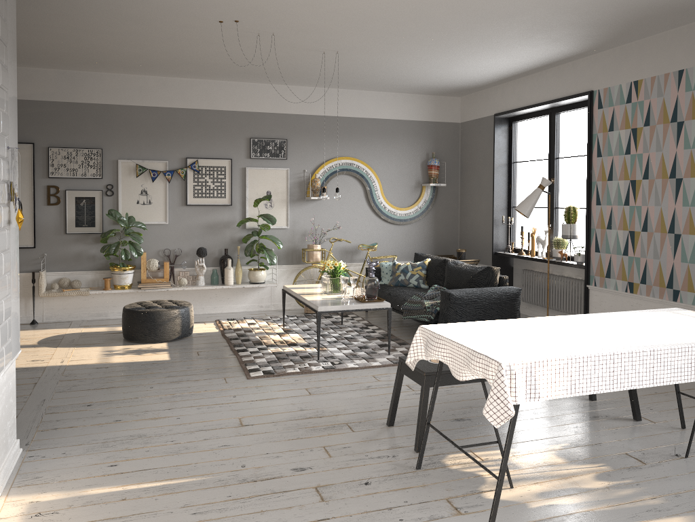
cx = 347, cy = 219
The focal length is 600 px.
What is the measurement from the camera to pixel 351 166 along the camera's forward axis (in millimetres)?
8304

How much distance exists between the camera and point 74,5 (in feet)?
15.6

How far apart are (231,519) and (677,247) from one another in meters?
4.40

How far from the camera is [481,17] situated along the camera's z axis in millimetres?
4998

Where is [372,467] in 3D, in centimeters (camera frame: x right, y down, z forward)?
(14, 137, 332)

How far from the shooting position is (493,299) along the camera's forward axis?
5.99 m

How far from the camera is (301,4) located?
15.4 feet

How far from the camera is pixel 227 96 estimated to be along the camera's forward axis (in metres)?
7.77

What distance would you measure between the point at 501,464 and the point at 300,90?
6.27 meters

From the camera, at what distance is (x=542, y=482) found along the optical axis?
3.15 metres

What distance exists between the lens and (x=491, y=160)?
8083mm

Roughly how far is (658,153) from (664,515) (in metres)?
3.57

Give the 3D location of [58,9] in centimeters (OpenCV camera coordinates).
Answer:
(-234, -170, 485)

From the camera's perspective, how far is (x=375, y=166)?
8.47 meters

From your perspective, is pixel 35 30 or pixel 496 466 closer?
pixel 496 466

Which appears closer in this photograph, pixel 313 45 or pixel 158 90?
pixel 313 45

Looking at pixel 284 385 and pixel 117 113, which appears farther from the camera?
pixel 117 113

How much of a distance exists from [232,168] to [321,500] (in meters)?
5.46

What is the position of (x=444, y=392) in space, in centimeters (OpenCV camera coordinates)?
(75, 133, 462)

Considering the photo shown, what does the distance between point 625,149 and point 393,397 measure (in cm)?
359

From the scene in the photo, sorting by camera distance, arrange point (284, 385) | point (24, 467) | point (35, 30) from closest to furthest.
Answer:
point (24, 467) → point (284, 385) → point (35, 30)

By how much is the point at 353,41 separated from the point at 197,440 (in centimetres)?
384

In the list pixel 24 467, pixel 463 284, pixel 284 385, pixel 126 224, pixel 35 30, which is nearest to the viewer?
pixel 24 467
